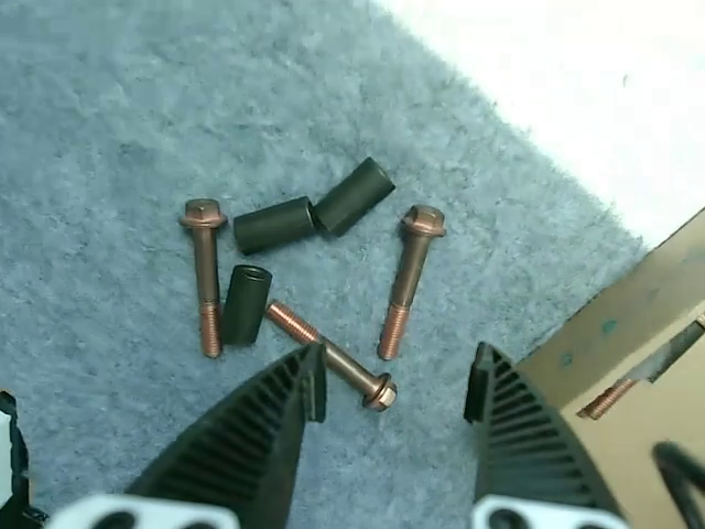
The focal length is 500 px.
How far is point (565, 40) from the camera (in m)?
0.207
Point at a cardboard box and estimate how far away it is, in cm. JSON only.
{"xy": [637, 314], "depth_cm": 20.7}
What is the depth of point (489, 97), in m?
0.213
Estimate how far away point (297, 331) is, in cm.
23.4
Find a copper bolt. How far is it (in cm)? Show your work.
Pixel: (378, 390)
Endpoints: (279, 301), (391, 403)
Apparent size = √((391 − 279)² + (403 − 301)²) = 151 px
Actual size ≈ 7.3 cm
Depth = focal length × actual size / apparent size = 500 × 7.3 / 151 = 24.2 cm
